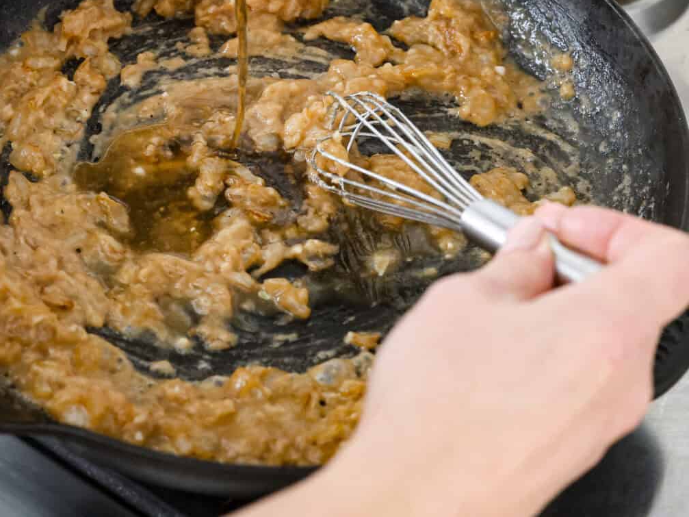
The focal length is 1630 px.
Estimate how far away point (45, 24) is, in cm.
69.9
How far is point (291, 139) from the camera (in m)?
0.664
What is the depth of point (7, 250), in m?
0.617
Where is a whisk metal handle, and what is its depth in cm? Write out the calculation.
Location: (497, 229)
Edge pixels: (464, 212), (595, 271)
Size in the image = sqrt((595 - 464)^2 + (271 - 212)^2) = 144 px
Physical size ≈ 4.6 cm
Depth = focal length * physical size / size in the image = 1630 * 4.6 / 144 = 52.1 cm
